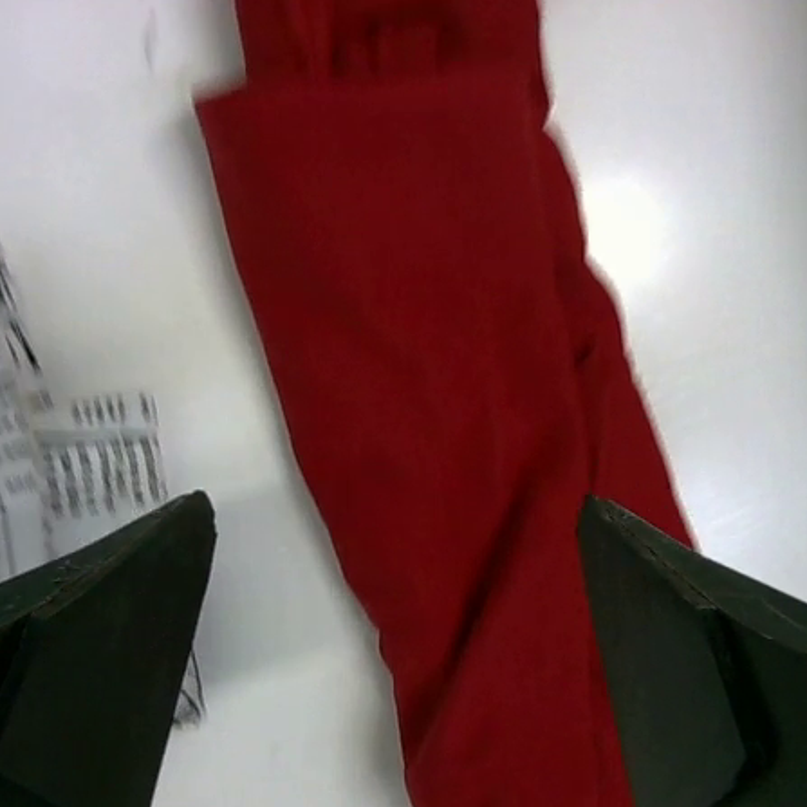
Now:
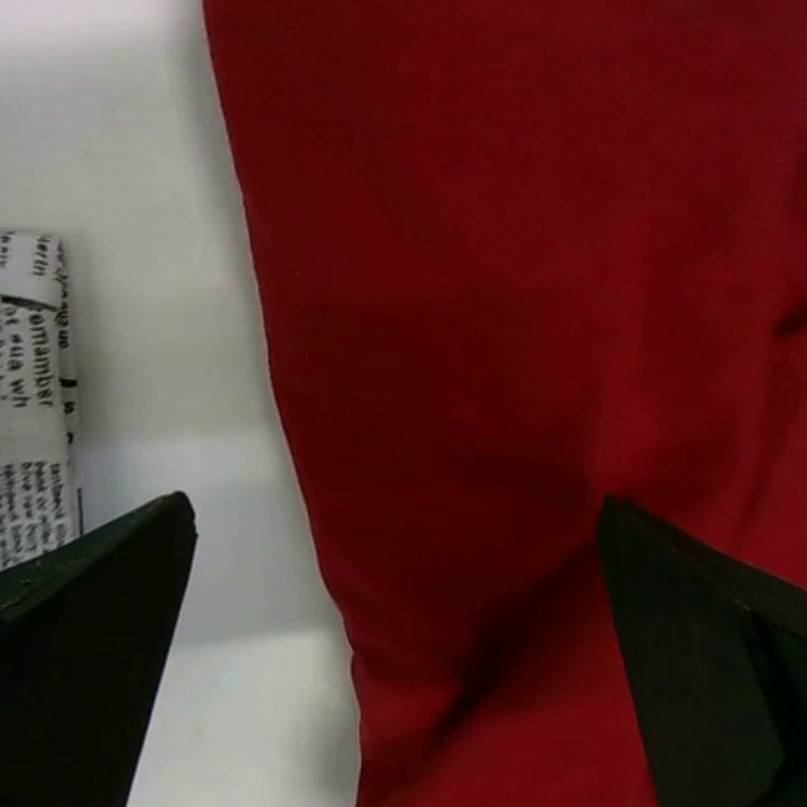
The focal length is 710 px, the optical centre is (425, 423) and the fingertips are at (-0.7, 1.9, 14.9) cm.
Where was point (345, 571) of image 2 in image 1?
[358, 565]
